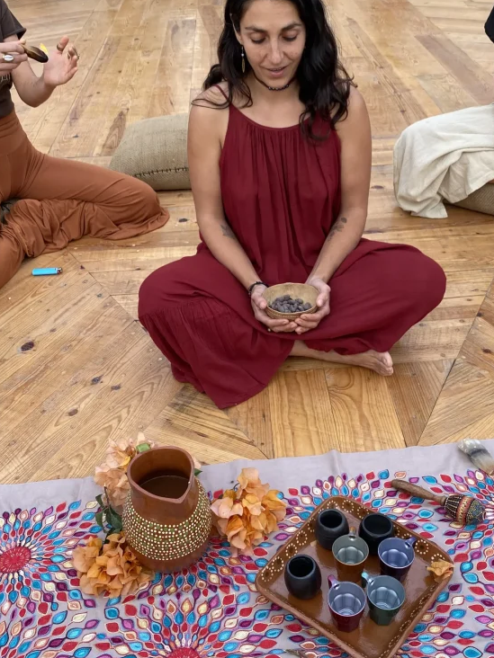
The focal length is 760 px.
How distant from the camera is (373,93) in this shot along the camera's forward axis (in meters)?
4.13

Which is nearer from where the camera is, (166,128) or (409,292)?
(409,292)

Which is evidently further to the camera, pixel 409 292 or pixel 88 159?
pixel 88 159

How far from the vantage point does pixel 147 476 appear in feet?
5.37

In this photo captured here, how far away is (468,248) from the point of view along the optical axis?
2840mm

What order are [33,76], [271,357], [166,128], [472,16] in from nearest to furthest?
[271,357], [33,76], [166,128], [472,16]

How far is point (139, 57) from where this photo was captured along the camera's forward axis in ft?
16.2

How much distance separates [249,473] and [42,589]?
20.0 inches

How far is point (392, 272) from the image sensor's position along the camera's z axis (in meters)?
2.15

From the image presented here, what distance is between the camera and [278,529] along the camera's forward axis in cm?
177

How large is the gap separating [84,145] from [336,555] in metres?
2.73

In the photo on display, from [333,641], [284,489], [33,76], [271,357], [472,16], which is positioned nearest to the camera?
[333,641]

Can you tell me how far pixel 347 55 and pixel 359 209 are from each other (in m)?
2.86

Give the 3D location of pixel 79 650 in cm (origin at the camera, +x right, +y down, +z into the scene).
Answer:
(-33, 64, 155)

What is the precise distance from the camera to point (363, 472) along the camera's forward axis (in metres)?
1.90

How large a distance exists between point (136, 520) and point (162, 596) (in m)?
0.20

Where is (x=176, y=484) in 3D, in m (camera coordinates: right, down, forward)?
(-0.15, 0.33, 1.64)

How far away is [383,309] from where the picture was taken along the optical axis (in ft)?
7.01

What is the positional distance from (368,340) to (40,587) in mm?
1089

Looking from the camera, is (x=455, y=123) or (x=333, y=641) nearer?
(x=333, y=641)

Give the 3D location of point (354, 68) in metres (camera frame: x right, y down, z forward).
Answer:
(0.64, -1.55, 4.51)

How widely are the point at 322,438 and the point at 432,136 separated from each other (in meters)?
1.46

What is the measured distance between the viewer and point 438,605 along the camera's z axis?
5.19 ft
